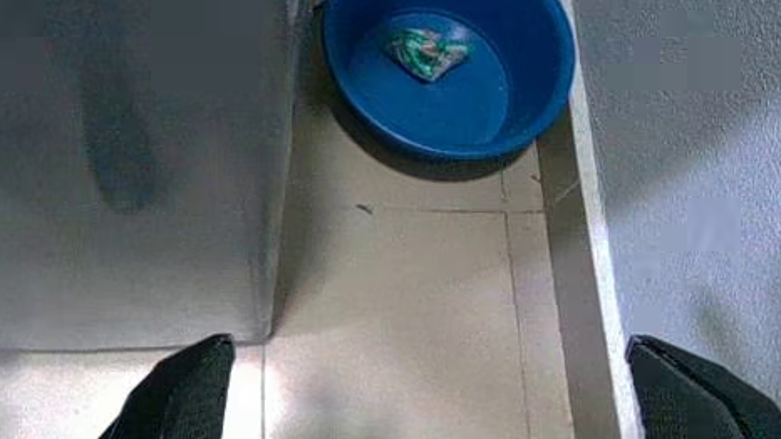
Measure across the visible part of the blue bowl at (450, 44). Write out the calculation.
True span ≈ 27.7 cm
Endpoints: (324, 44), (572, 44)
Span in the image = 572 - 324 = 248 px
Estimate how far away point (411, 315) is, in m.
0.75
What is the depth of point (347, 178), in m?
0.80
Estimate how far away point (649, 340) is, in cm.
10.7
